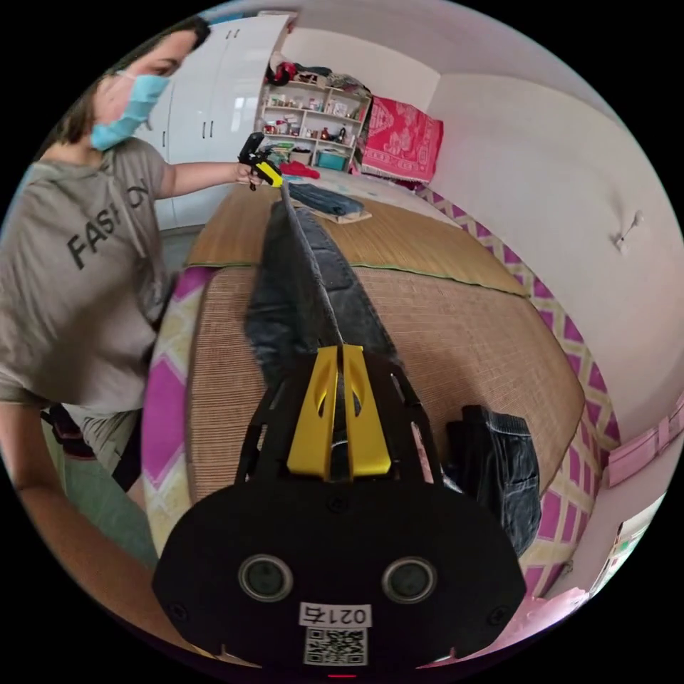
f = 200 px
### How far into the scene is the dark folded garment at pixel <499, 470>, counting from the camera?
The depth is 0.336 m.

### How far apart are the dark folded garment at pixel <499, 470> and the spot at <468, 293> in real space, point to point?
About 0.895 m, straight-line.

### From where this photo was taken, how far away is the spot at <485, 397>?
The spot at <485, 397> sits about 0.584 m away.

